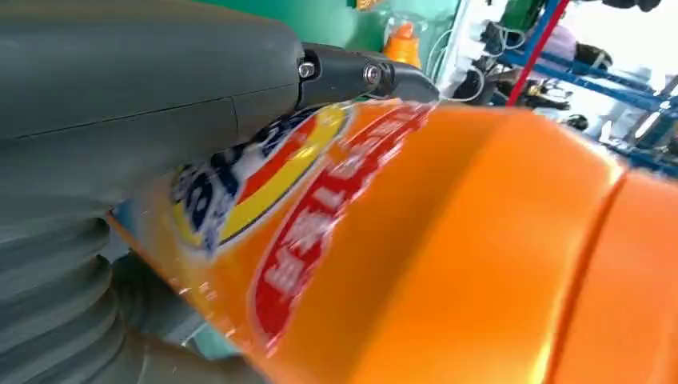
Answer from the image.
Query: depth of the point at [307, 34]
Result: Around 38.3 centimeters.
